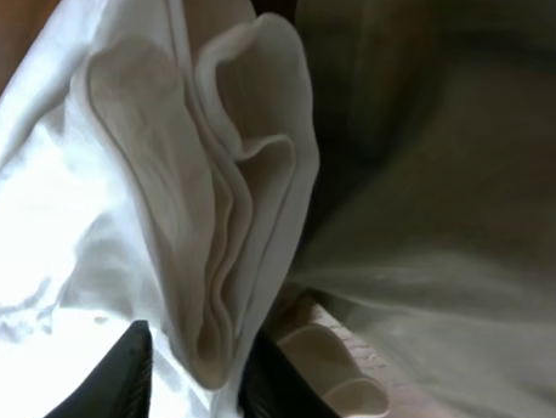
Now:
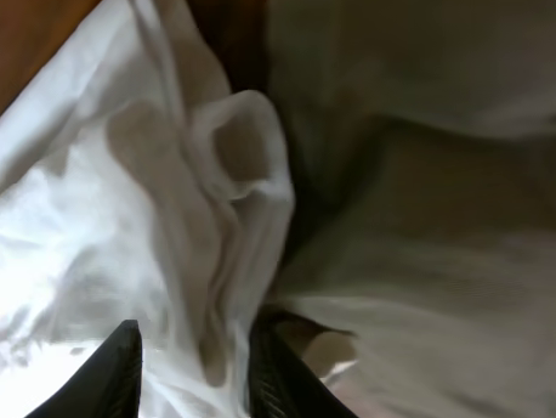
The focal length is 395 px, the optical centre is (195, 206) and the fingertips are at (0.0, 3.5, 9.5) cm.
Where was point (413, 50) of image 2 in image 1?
out of view
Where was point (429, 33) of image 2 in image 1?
out of view
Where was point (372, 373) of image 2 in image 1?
[420, 358]
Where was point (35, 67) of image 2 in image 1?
[49, 11]
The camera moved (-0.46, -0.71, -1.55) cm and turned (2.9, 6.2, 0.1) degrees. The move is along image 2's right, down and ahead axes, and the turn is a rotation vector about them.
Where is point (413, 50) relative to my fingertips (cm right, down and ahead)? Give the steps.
In image 1: out of view, so can't triangulate
Depth by eye ≈ 9.7 cm
Right of the camera = (x - centre x) * depth / focal length = (413 - 195) * 9.7 / 395 = 5.4 cm
Down from the camera = (y - centre y) * depth / focal length = (50 - 206) * 9.7 / 395 = -3.8 cm
From the fingertips = (right, down, depth) - fingertips = (5.4, -3.8, 9.7) - (0.0, 3.5, 9.5) = (5.4, -7.3, 0.2) cm
Between the fingers? no
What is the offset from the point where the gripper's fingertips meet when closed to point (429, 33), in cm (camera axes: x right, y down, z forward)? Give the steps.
In image 1: out of view, so can't triangulate
Depth by eye ≈ 9.4 cm
Right of the camera = (x - centre x) * depth / focal length = (429 - 195) * 9.4 / 395 = 5.6 cm
Down from the camera = (y - centre y) * depth / focal length = (33 - 206) * 9.4 / 395 = -4.1 cm
From the fingertips = (right, down, depth) - fingertips = (5.6, -4.1, 9.4) - (0.0, 3.5, 9.5) = (5.6, -7.6, -0.1) cm
Between the fingers? no
